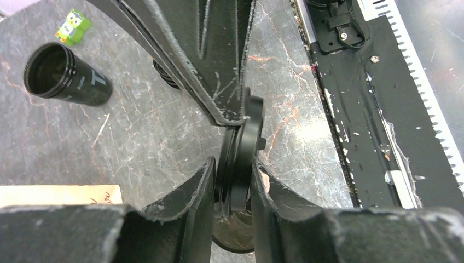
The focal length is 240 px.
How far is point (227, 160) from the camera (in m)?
0.12
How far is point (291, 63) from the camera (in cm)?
36.9
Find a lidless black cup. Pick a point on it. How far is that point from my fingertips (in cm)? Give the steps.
Where the fingertips would meet: at (232, 161), depth ~ 14.9 cm
Lidless black cup: at (84, 87), depth ~ 38.6 cm
Ahead = object depth - fingertip depth = 38.6 - 14.9 = 23.7 cm
Right of the fingertips ~ -24.7 cm
Down from the fingertips ~ -9.2 cm
Total distance = sqrt(ahead**2 + right**2 + down**2) = sqrt(23.7**2 + (-24.7)**2 + (-9.2)**2) = 35.4 cm
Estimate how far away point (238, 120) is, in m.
0.12
